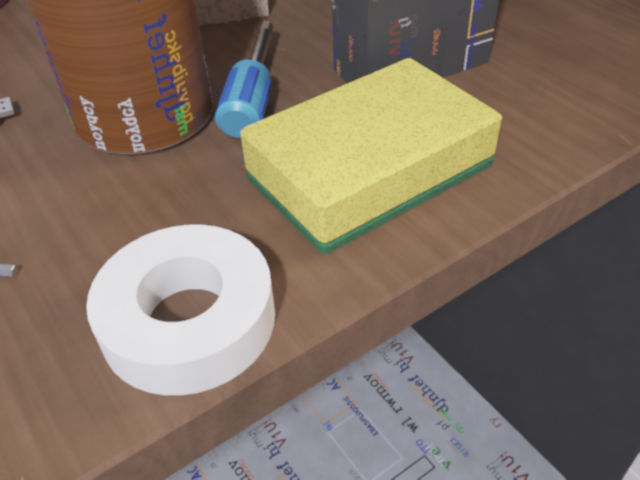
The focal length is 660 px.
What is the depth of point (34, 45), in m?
0.42
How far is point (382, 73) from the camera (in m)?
0.33
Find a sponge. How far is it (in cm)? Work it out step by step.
Location: (368, 151)
Edges: (268, 200), (466, 94)
Apparent size = √((466 - 268)² + (200 - 94)²) = 225 px
Real size ≈ 10.5 cm
Distance from the camera = focal length × real size / apparent size = 660 × 10.5 / 225 = 30.8 cm
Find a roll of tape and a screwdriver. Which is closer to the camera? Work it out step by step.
Roll of tape: at (189, 343), depth ≈ 22.8 cm
Screwdriver: at (246, 89), depth ≈ 33.0 cm
Compare the depths: 22.8 < 33.0
Closer to the camera: roll of tape
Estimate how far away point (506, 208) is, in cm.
29.7
